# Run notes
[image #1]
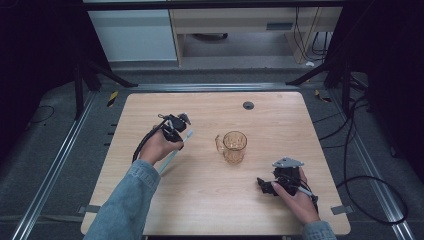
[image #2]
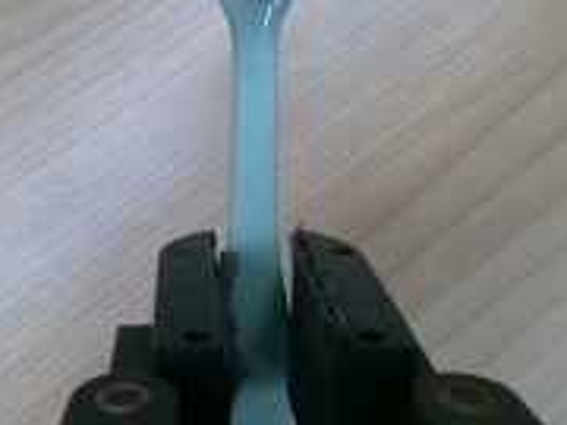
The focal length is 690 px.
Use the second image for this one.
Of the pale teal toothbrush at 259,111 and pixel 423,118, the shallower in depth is the pale teal toothbrush at 259,111.
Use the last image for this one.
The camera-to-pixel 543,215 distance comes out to 165 mm.
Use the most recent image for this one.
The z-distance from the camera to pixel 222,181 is 158 mm.
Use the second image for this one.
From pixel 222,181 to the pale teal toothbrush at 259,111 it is 64 mm.
